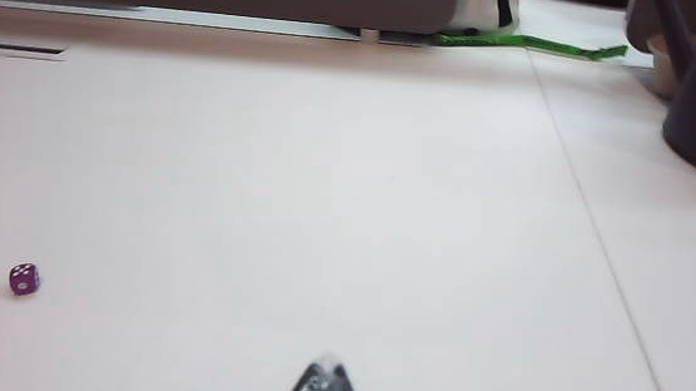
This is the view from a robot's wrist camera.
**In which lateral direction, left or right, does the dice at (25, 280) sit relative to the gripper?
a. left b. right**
a

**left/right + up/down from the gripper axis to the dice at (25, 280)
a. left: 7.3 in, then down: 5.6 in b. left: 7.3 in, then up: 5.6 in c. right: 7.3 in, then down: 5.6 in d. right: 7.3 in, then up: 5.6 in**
a

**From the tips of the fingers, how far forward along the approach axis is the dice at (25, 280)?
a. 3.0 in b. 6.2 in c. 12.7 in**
b

